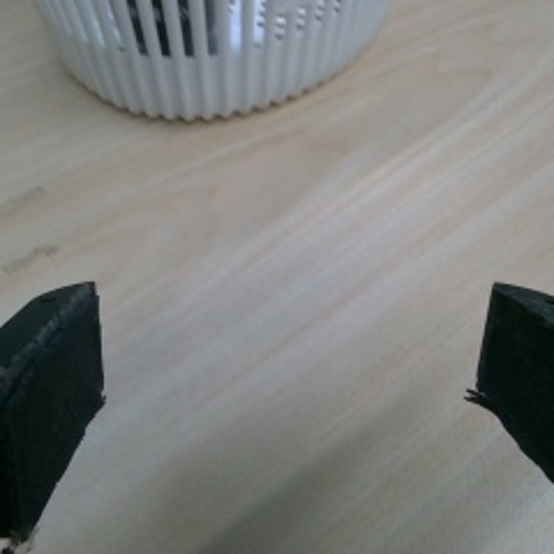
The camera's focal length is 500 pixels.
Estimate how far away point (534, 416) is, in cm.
8.4
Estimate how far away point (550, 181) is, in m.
0.181
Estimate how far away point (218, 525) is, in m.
0.124
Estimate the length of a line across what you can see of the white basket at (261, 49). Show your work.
Physical size ~ 11.2 cm
Opposite edges: (63, 60), (349, 60)
Apparent size = 349 - 63 = 286 px
